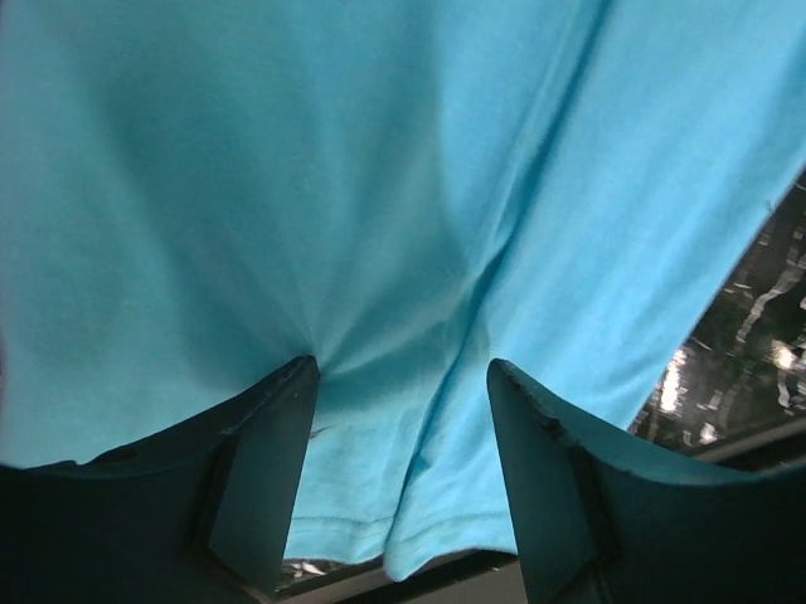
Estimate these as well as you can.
- How far is the blue cloth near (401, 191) from my fingertips?
- about 5.3 cm
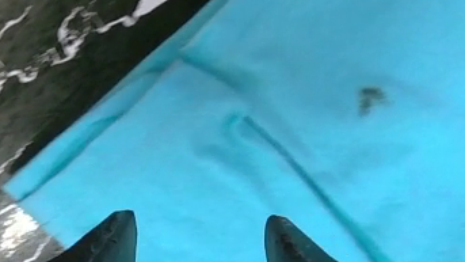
- How far is the blue cloth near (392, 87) from my fingertips?
- about 10.6 cm
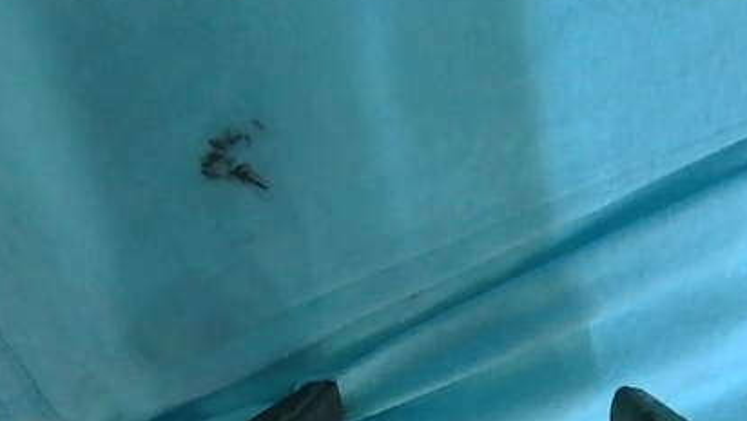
- How far is the blue cloth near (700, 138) from my fingertips?
- about 7.4 cm
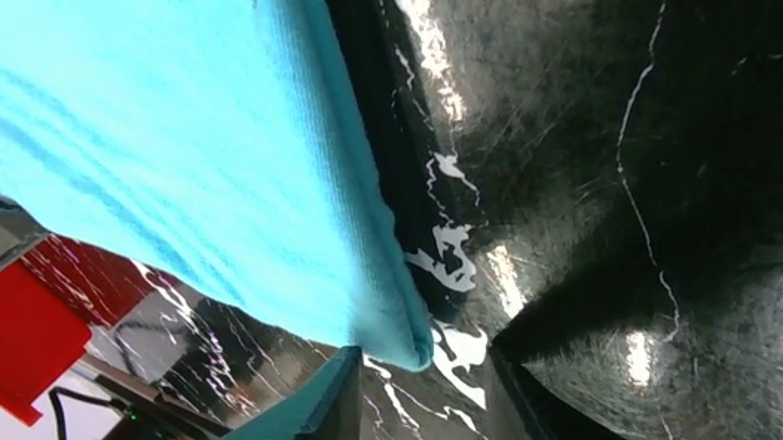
- How far is the blue cloth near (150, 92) from my fingertips?
- about 8.6 cm
